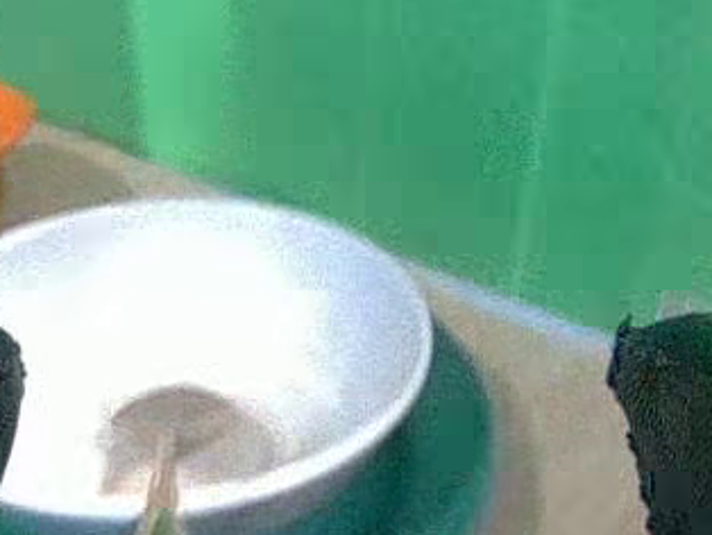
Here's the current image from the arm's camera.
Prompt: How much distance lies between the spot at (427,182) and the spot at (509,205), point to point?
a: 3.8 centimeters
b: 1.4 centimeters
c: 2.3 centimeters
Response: a

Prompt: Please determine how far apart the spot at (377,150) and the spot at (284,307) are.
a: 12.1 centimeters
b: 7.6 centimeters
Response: a

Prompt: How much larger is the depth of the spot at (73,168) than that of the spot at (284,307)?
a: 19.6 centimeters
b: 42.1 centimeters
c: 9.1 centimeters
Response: a

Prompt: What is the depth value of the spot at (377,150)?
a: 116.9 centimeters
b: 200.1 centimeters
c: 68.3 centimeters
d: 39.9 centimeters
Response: d

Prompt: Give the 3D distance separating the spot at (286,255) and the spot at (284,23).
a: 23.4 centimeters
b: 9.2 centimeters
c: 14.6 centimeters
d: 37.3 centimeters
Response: c

